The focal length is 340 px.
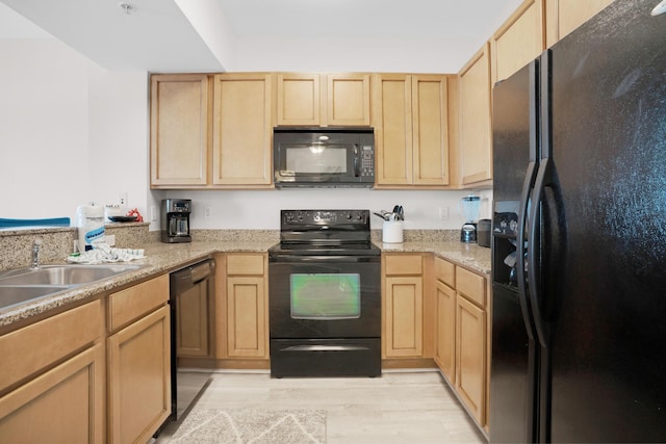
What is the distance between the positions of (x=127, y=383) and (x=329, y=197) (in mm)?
1973

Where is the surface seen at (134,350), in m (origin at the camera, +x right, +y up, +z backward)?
(-0.82, -0.53, -1.39)

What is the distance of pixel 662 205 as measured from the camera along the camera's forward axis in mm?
648

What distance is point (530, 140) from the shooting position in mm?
1026

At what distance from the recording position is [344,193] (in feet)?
9.66

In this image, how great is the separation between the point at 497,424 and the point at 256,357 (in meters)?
1.64

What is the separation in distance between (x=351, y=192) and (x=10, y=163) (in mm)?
2902

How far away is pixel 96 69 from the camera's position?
102 inches

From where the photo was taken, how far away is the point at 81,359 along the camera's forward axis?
1.09 m

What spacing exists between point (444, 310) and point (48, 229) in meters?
2.27

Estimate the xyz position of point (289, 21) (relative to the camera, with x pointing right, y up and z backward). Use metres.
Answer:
(-0.34, 1.59, -2.67)

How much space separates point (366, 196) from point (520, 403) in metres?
2.03

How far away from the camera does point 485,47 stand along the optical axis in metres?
2.05

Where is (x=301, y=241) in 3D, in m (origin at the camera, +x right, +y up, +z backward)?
(-0.27, -0.17, -2.84)

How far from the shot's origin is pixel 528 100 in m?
1.05

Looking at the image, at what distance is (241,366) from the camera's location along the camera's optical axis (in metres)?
2.46

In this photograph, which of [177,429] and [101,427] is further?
[177,429]

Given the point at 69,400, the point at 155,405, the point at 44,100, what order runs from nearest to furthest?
the point at 69,400
the point at 155,405
the point at 44,100

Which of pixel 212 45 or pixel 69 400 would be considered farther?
pixel 212 45

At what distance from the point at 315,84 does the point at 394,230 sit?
4.28 feet

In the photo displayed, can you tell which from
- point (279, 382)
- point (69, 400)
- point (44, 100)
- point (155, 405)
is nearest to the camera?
point (69, 400)

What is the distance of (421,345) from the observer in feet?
7.85

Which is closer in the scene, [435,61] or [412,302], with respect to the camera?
[412,302]
